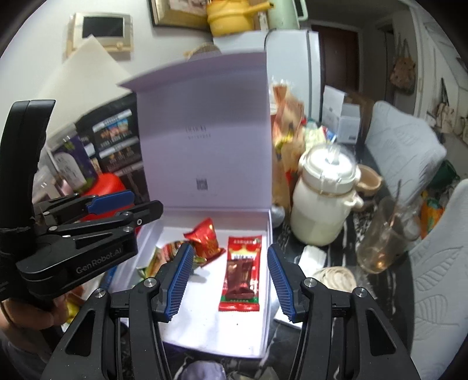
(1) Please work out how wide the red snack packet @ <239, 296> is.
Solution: 0.051 m
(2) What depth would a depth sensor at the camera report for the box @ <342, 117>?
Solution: 0.497 m
